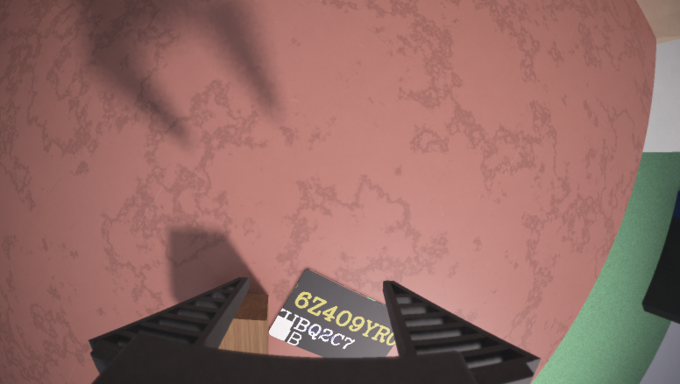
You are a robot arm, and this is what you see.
Q1. What's the depth of the card at (333, 320) in this frame?
A1. 7.4 inches

Q2. Estimate how far from the lens point (533, 254) is.
A2. 8.7 inches

Q3. Is the camera more than 10 inches away from point (477, 147)? (yes/no)
A3. No

Q4. Distance of point (287, 294) from the lens?
A4. 7.1 inches

Q5. Is point (188, 46) less than 13 inches from the camera? (yes/no)
A5. Yes

